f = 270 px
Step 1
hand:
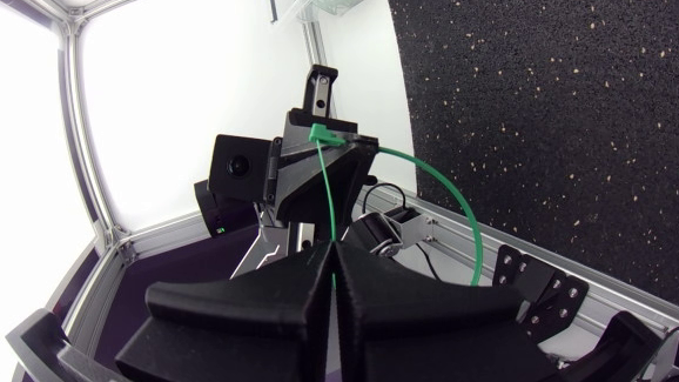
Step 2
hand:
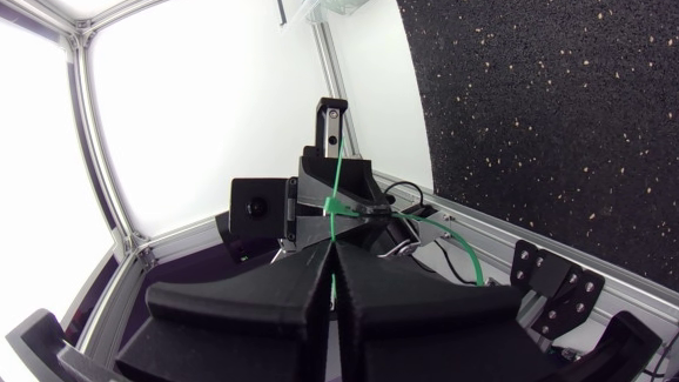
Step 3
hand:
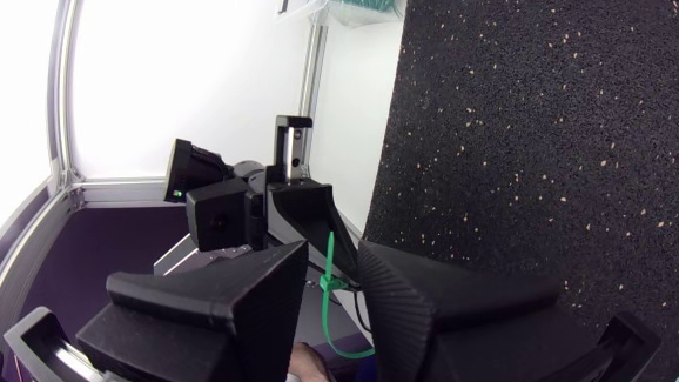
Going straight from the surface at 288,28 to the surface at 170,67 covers 0.345 m.
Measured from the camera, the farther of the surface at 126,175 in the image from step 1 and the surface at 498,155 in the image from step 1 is the surface at 126,175 in the image from step 1.
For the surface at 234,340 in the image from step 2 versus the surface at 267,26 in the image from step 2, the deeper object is the surface at 267,26 in the image from step 2.
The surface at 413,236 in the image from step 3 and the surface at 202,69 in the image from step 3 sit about 0.649 m from each other.
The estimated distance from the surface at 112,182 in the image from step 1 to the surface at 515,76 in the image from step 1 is 0.944 m.
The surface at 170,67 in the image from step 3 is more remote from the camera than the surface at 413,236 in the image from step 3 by 0.137 m.
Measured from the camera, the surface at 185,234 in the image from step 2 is 0.687 m away.
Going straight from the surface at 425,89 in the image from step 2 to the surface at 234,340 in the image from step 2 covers 0.480 m.
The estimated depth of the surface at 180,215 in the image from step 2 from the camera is 0.699 m.
